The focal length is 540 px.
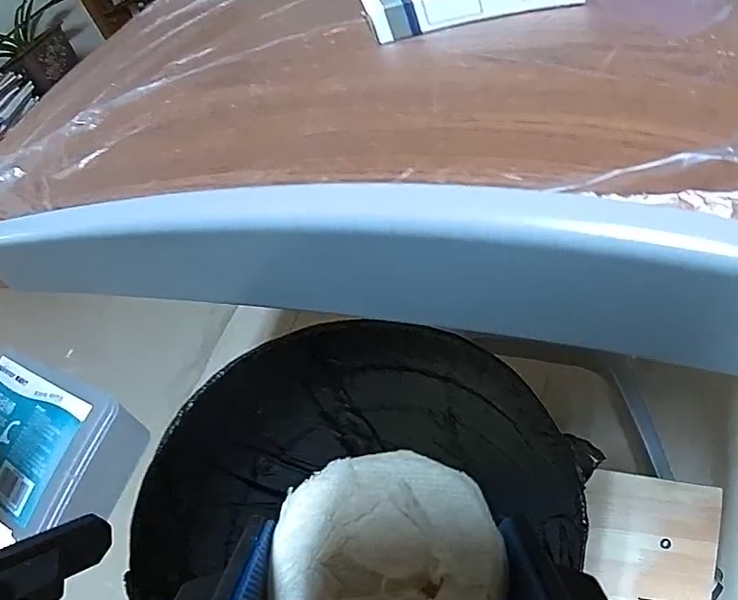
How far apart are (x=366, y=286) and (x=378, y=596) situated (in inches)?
2.78

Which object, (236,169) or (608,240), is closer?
(608,240)

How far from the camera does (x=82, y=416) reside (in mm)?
141

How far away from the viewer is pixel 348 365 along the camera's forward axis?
30.7 centimetres

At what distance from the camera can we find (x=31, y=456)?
0.447 ft

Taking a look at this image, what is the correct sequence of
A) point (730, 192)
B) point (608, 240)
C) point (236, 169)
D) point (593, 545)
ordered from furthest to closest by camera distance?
point (593, 545)
point (236, 169)
point (730, 192)
point (608, 240)

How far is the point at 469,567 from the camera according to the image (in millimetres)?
90

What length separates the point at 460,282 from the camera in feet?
0.378

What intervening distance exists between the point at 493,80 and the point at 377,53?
0.061 metres

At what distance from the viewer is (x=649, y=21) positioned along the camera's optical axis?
0.180m

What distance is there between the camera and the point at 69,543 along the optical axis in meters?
0.122

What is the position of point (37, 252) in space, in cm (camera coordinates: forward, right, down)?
(17.6, -12.6, -2.4)

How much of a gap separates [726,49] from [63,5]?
2238mm

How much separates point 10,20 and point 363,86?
198.3 centimetres

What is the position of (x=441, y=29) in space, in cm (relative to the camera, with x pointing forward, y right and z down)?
(20.9, 2.9, -11.8)

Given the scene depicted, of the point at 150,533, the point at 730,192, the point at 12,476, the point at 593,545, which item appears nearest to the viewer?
the point at 730,192

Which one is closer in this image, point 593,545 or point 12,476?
point 12,476

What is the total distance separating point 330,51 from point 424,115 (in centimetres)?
8.6

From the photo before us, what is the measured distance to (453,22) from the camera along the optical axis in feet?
0.679

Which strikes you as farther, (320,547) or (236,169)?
(236,169)

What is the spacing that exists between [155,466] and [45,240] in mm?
159

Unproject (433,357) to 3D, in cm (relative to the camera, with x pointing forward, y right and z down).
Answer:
(27.7, 3.4, 3.0)

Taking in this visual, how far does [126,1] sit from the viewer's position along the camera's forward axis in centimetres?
173.4
